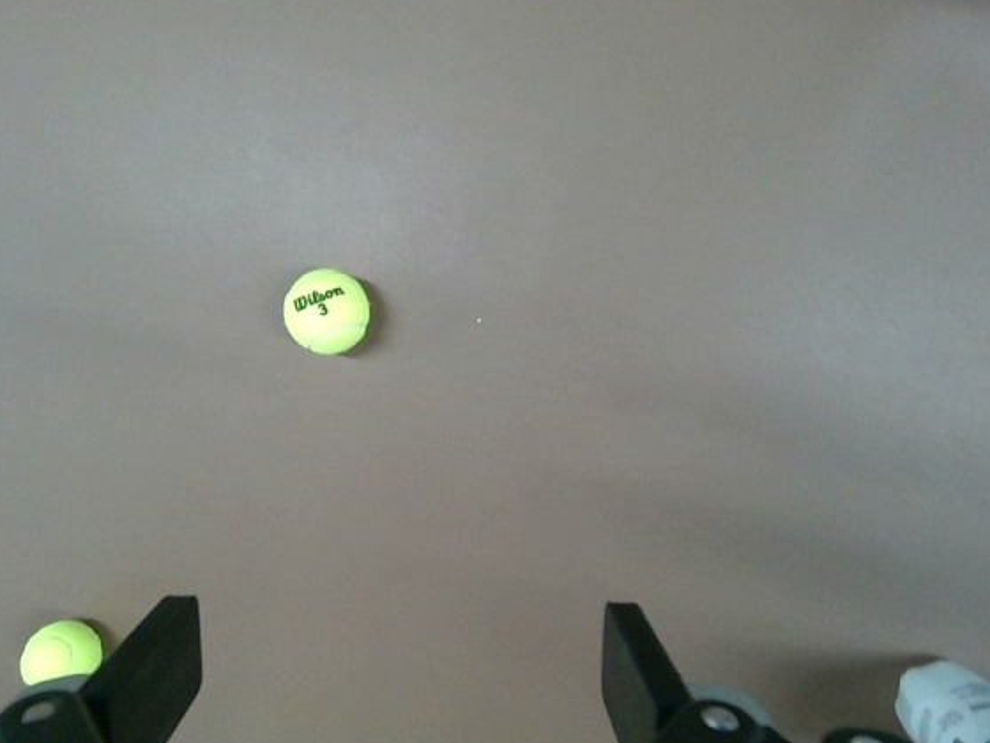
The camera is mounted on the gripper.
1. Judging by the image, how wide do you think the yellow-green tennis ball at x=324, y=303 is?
My estimate is 6.7cm.
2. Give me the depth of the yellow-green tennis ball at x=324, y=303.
Approximately 53.1cm.
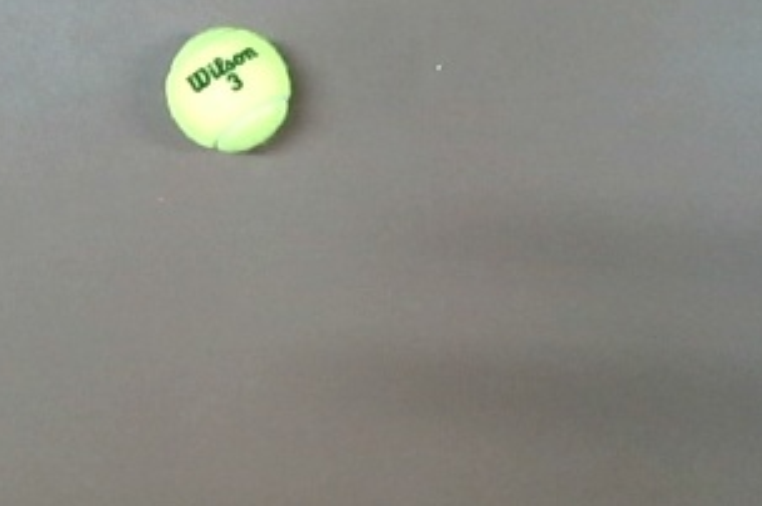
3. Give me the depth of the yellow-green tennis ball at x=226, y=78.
Approximately 51.6cm.
